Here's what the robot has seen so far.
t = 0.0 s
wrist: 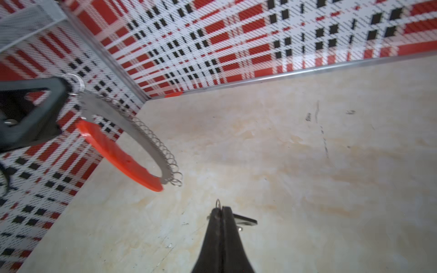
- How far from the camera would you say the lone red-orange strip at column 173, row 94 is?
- ~29.0 inches
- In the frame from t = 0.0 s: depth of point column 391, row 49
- ~14.6 inches
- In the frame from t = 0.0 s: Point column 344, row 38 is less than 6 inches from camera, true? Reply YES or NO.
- NO
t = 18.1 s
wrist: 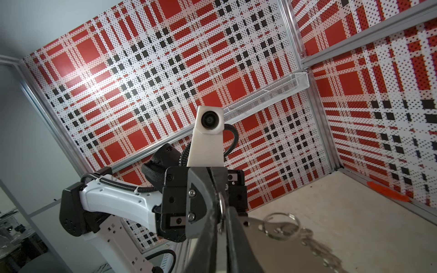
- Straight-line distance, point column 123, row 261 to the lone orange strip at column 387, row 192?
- ~31.2 inches
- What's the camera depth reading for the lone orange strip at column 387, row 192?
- ~19.5 inches
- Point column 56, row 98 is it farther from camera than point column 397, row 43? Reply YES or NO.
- YES
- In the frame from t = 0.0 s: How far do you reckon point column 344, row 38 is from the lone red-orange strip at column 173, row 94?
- ~25.4 inches
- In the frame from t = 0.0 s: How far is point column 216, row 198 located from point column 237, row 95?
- ~12.2 inches
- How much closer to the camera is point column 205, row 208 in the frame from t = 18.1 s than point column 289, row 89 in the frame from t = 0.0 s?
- 10.5 inches
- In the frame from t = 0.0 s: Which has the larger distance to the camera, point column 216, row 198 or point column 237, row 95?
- point column 237, row 95
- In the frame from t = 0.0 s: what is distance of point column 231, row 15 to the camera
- ~17.2 inches
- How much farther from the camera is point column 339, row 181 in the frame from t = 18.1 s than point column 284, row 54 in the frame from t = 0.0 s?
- 5.0 inches
